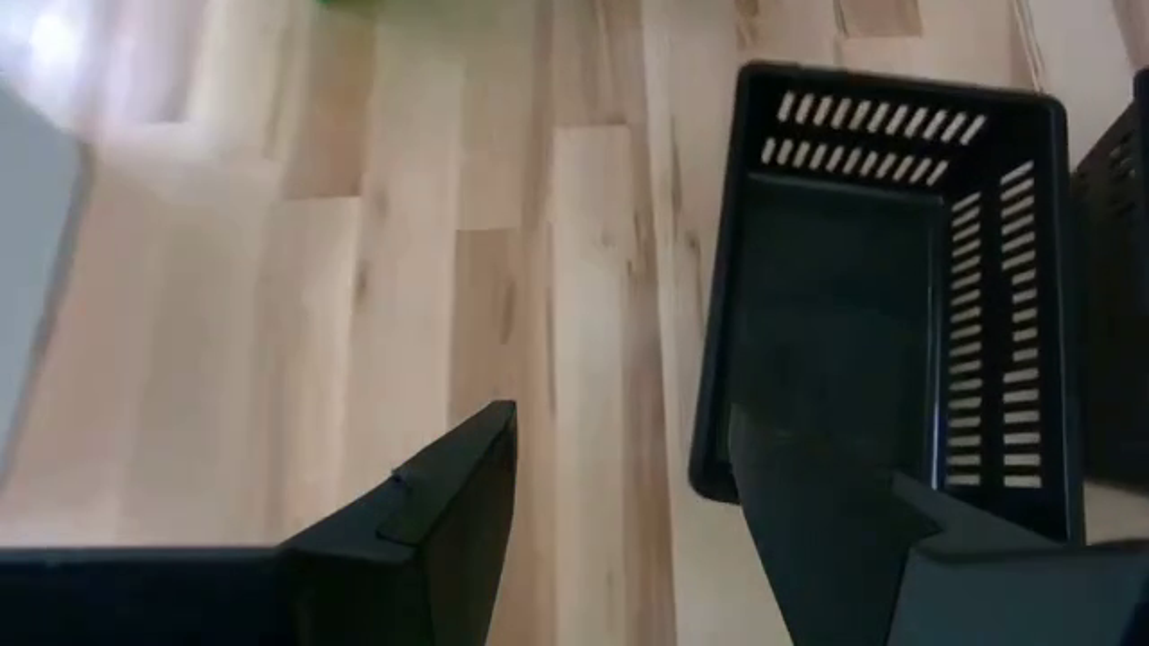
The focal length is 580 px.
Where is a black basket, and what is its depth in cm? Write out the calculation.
Location: (1110, 187)
Edge pixels: (1110, 128), (1110, 481)
Apparent span = 481 - 128 = 353 px
Real span ≈ 13.2 cm
Distance from the camera = focal length × real span / apparent span = 580 × 13.2 / 353 = 21.7 cm
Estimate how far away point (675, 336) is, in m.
0.240
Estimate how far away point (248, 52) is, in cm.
28.7
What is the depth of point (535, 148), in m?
0.266
